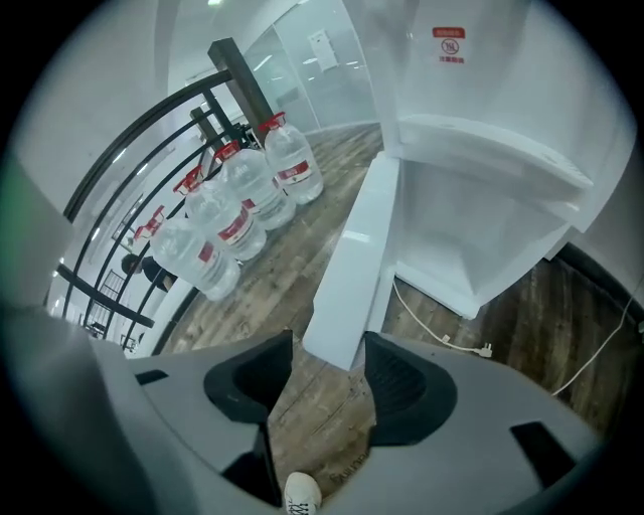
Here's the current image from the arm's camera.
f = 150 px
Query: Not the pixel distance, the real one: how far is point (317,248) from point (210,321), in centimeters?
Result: 70.0 centimeters
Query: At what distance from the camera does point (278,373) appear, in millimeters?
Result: 77 millimeters
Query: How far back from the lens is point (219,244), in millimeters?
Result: 686 millimeters
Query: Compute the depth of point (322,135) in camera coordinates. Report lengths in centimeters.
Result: 208.2 centimeters
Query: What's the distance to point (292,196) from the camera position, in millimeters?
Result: 899 millimeters
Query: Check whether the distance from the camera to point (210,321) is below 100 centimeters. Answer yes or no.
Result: yes
